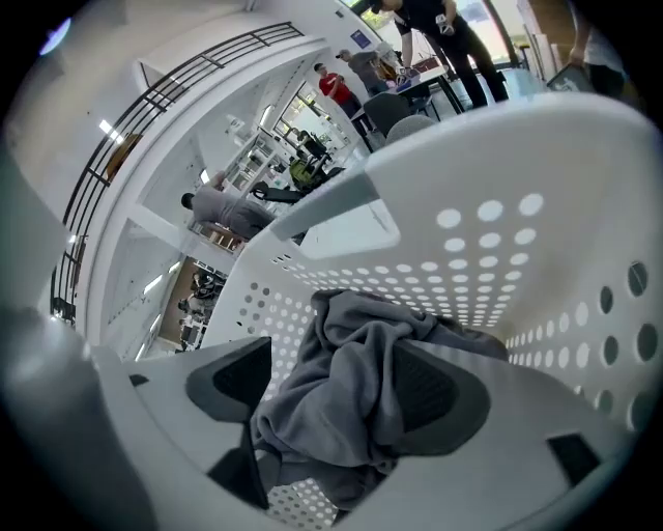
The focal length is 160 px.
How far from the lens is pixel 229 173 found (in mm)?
1952

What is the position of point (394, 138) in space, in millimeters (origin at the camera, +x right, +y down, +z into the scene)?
(266, -525, 527)

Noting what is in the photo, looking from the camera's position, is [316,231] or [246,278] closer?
[246,278]

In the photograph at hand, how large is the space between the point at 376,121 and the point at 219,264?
268.7 cm

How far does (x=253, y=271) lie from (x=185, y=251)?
7.884ft

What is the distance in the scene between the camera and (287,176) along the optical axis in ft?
7.12

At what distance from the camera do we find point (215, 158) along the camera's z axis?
3062 mm

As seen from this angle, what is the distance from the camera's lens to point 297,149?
6123mm

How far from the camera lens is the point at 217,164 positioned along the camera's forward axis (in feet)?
11.17

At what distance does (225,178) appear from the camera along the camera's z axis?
187.9cm

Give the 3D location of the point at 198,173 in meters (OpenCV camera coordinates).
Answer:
(-3.243, -2.204, 2.837)

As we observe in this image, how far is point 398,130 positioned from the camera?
489 mm

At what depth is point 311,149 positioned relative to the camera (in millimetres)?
4300

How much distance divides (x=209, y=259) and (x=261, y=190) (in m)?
1.31

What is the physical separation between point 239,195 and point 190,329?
209.60 inches
